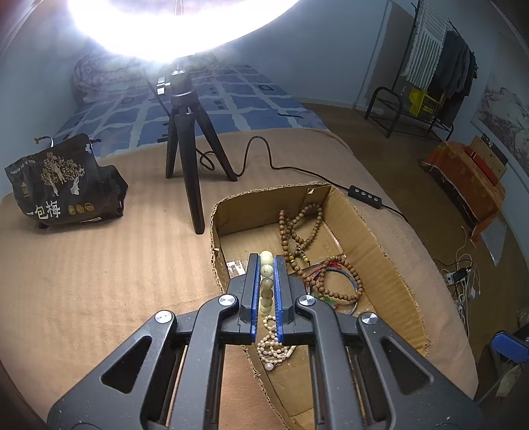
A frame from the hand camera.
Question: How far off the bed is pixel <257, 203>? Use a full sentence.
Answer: Pixel <257, 203> is 0.050 m above the bed.

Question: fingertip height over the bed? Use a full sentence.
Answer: The tool tip's height over the bed is 0.110 m.

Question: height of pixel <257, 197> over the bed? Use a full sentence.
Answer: Relative to the bed, the height of pixel <257, 197> is 0.060 m.

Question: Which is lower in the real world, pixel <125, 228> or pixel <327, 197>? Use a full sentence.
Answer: The one that's lower is pixel <125, 228>.

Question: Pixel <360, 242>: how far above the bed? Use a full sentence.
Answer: Relative to the bed, the height of pixel <360, 242> is 0.041 m.

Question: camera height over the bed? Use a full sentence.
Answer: The camera is 0.230 m above the bed.

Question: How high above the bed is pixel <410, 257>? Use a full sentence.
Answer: Relative to the bed, the height of pixel <410, 257> is 0.000 m.

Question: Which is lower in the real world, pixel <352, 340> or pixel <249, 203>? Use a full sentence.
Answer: The one that's lower is pixel <249, 203>.

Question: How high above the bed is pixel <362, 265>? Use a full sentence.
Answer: Pixel <362, 265> is 0.023 m above the bed.

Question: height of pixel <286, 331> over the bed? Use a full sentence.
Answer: Pixel <286, 331> is 0.151 m above the bed.

